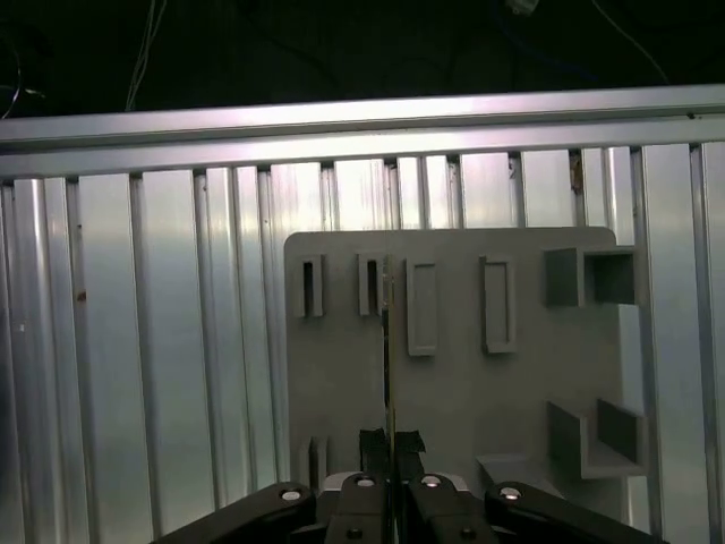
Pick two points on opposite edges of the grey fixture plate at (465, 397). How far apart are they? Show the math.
Actual span ~ 20.8 cm
Edges: (288, 378), (620, 371)
Span in the image = sqrt((620 - 288)**2 + (378 - 371)**2) = 332 px
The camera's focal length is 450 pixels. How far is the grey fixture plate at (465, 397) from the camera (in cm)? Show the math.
Distance = focal length * actual span / span in the image = 450 * 20.8 / 332 = 28.2 cm
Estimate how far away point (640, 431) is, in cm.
24.4
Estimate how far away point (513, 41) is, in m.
1.14
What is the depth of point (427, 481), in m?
0.11
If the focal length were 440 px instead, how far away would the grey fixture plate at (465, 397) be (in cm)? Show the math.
Distance = focal length * actual span / span in the image = 440 * 20.8 / 332 = 27.6 cm
